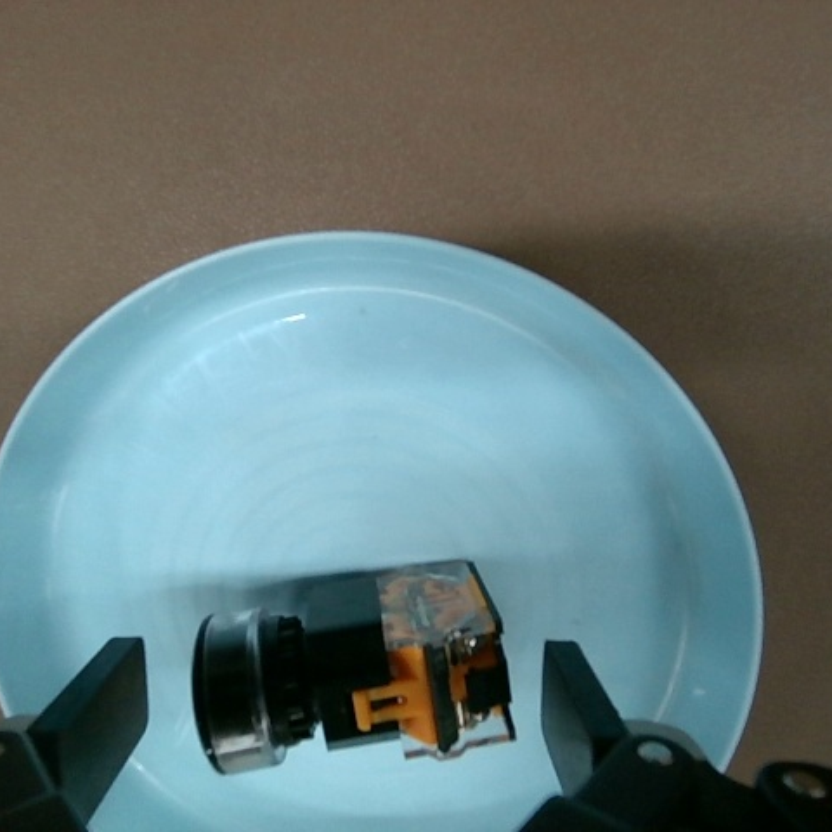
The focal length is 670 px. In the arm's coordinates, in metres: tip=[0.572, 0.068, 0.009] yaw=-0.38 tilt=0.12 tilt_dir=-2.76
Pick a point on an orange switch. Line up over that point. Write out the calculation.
Orange switch: at (364, 666)
Spot straight below the gripper: (344, 677)
Gap right in the image ~ 0.007 m
Gap up in the image ~ 0.015 m
Image right, in the arm's axes = (cos(yaw), sin(yaw)) = (cos(-0.38), sin(-0.38)) = (0.929, -0.371)
Image up, in the arm's axes = (-sin(yaw), cos(yaw)) = (0.371, 0.929)
Move = gap right * image right + gap up * image up = 0.007 * (0.929, -0.371) + 0.015 * (0.371, 0.929) = (0.012, 0.011) m
Target = tip + move = (0.572, 0.068) + (0.012, 0.011) = (0.584, 0.079) m
Distance to move = sqrt(0.012**2 + 0.011**2) = 0.016 m
Lined up before moving (within 0.02 m)? 0.016 < 0.02, so yes
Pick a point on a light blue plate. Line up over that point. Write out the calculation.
Light blue plate: at (345, 380)
Spot straight below the gripper: (344, 677)
Gap right in the image ~ 0.001 m
Gap up in the image ~ 0.071 m
Image right, in the arm's axes = (cos(yaw), sin(yaw)) = (cos(-0.38), sin(-0.38)) = (0.929, -0.371)
Image up, in the arm's axes = (-sin(yaw), cos(yaw)) = (0.371, 0.929)
Move = gap right * image right + gap up * image up = 0.001 * (0.929, -0.371) + 0.071 * (0.371, 0.929) = (0.027, 0.066) m
Target = tip + move = (0.572, 0.068) + (0.027, 0.066) = (0.599, 0.134) m
Distance to move = sqrt(0.027**2 + 0.066**2) = 0.071 m
Lined up before moving (within 0.02 m)? 0.071 >= 0.02, so no
